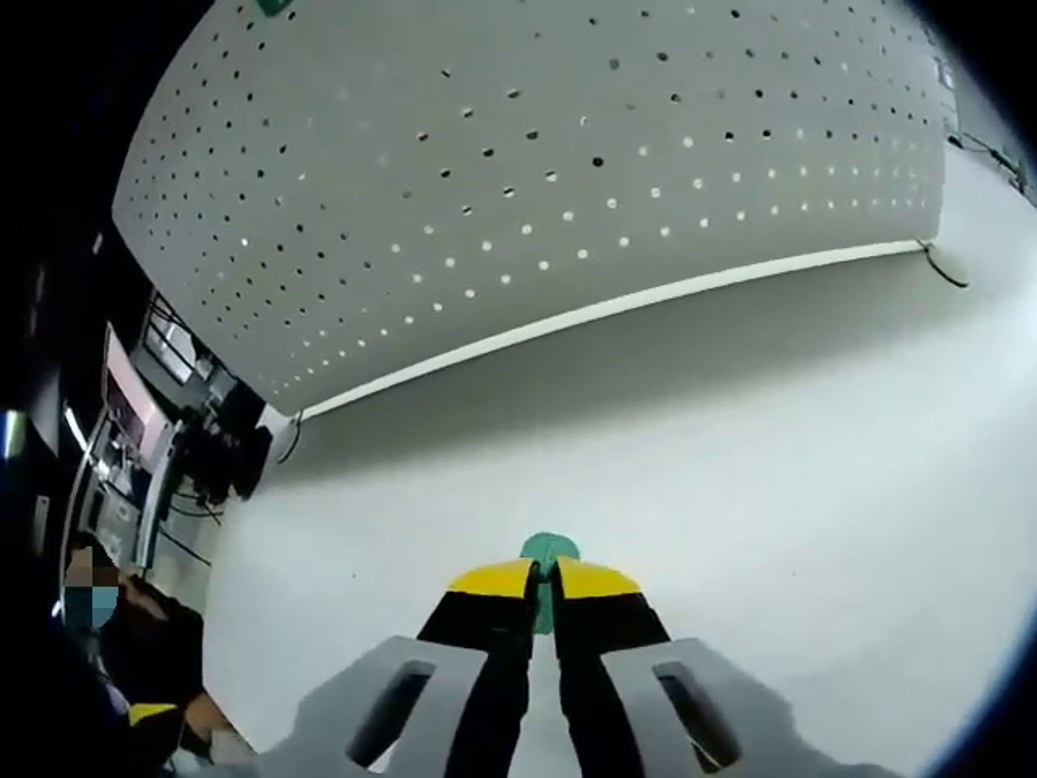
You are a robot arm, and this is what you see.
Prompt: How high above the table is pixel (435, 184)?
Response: It's 126 mm up.

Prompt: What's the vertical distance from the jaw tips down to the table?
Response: The tips are 19 mm up.

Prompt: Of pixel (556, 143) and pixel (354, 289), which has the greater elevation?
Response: It's pixel (556, 143).

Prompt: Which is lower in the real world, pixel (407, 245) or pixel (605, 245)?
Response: It's pixel (605, 245).

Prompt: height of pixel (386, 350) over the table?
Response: Its height is 36 mm.

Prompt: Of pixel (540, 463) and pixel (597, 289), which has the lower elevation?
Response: It's pixel (540, 463).

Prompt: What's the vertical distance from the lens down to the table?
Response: The camera is at 148 mm.

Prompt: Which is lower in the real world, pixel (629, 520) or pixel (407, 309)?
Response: It's pixel (629, 520).

